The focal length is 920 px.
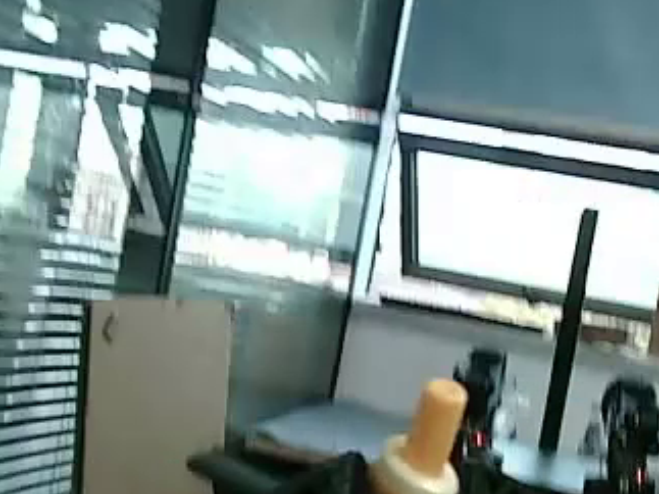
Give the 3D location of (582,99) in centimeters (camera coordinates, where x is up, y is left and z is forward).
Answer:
(30.6, -52.1, 188.6)

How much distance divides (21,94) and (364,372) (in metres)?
1.074

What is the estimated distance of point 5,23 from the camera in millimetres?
1013

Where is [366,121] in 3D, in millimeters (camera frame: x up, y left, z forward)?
(252, -75, 1887)

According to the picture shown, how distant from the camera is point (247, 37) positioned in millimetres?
1428

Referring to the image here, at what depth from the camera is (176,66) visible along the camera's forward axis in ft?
4.238

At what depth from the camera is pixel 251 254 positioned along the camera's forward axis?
4.994 ft

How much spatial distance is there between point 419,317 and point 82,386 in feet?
3.141

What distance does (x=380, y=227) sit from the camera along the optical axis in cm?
201.6

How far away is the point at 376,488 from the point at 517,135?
1.870m

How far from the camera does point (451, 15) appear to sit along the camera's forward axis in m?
2.003

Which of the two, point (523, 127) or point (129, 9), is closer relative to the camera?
point (129, 9)

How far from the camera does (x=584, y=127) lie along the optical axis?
187.8cm

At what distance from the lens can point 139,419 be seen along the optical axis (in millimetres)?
1181

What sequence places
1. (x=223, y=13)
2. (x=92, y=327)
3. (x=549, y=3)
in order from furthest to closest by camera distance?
(x=549, y=3) → (x=223, y=13) → (x=92, y=327)

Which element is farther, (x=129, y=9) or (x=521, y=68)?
(x=521, y=68)

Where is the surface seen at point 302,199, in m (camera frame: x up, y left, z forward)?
(0.084, 0.046, 1.667)

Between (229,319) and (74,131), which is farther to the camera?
(229,319)

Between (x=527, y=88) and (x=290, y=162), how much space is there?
0.610m

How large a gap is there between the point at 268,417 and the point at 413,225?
0.609 metres

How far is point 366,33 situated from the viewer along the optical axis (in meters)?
1.856

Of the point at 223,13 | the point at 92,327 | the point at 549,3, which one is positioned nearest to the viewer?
the point at 92,327

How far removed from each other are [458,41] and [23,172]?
3.834 ft
